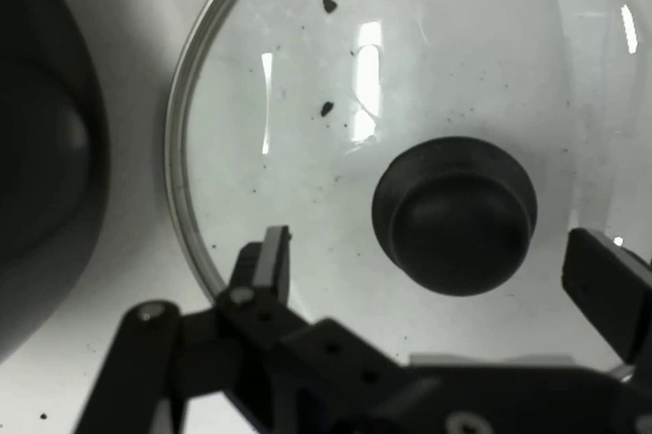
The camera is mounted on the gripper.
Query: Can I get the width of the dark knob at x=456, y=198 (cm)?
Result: 6.5cm.
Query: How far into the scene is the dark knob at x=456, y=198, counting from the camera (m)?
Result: 0.183m.
